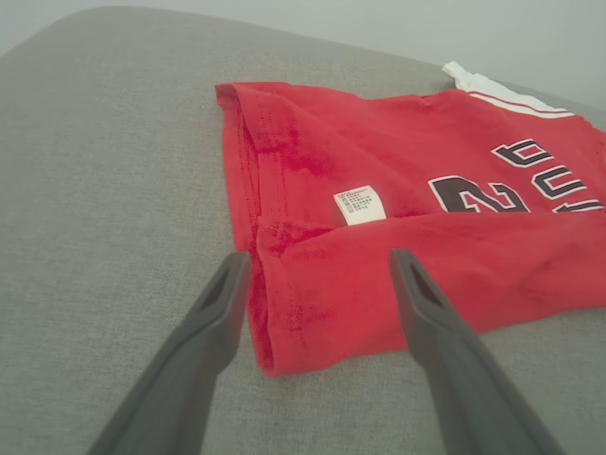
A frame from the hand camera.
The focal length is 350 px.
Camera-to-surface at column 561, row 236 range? 22.1 cm.
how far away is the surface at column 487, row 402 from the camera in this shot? 5.8 cm.
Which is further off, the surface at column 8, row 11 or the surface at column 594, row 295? The surface at column 8, row 11.
